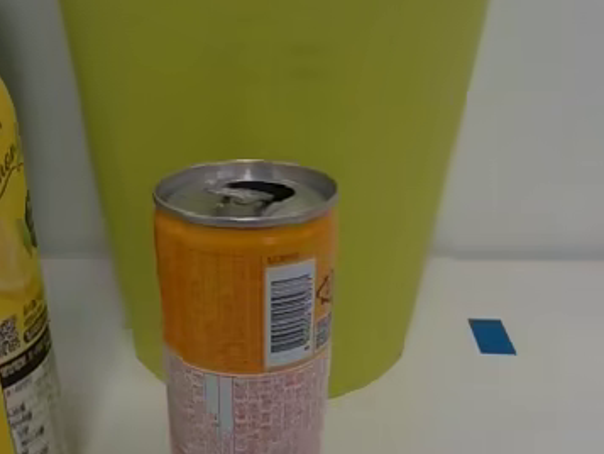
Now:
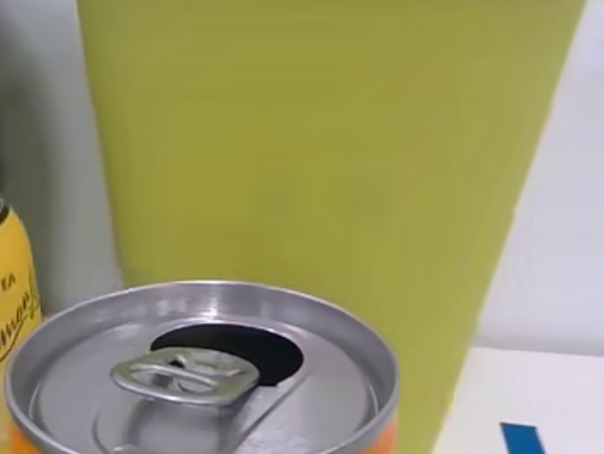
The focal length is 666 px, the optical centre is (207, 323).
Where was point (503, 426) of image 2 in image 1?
[471, 321]
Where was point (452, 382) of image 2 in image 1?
[419, 264]
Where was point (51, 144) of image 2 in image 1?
[20, 78]
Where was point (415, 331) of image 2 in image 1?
[381, 203]
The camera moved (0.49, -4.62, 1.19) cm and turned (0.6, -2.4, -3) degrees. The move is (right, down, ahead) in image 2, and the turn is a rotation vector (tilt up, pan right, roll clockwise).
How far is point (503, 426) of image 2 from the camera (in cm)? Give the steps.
Match in image 1: (471, 321)
Lens distortion: small
Without the rotation = (471, 321) rotated by (-0.6, 2.4, 3) degrees = (503, 343)
Disparity in y = 343 - 426 = -83 px
Pixels from centre = 343 - 323 = 20 px
Depth = (focal length * move down - pixels from centre * move ahead) / disparity = (666 * (-4.62) - 20 * 1.19) / (-83) = (-3076.92 - 23.8) / (-83) = -3100.72 / (-83) = 37.4 cm
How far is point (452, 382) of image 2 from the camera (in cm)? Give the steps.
Match in image 1: (419, 264)
Lens distortion: small
Without the rotation = (419, 264) rotated by (-0.6, 2.4, 3) degrees = (453, 282)
Disparity in y = 282 - 382 = -100 px
Pixels from centre = 282 - 323 = -41 px
Depth = (focal length * move down - pixels from centre * move ahead) / disparity = (666 * (-4.62) - (-41) * 1.19) / (-100) = (-3076.92 - (-48.79)) / (-100) = -3028.13 / (-100) = 30.3 cm
